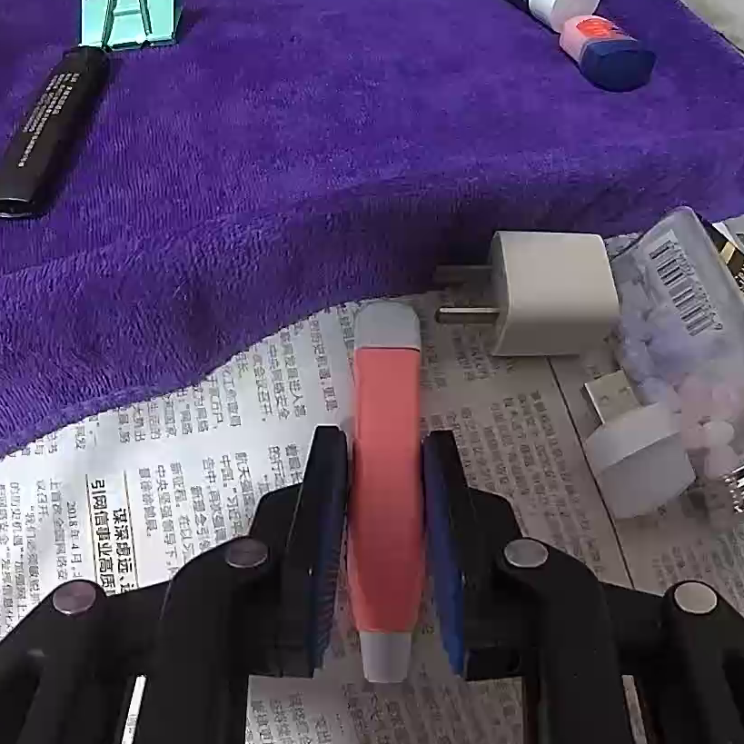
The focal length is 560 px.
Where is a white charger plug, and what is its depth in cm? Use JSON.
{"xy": [550, 293], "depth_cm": 12.7}
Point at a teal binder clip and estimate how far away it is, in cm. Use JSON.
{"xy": [130, 14], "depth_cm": 18.7}
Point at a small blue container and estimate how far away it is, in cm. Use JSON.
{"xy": [610, 53], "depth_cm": 19.4}
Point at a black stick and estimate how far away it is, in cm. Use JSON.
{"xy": [51, 134], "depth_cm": 15.2}
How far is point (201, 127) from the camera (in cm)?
17.2
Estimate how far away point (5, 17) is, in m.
0.185
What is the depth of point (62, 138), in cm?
15.4
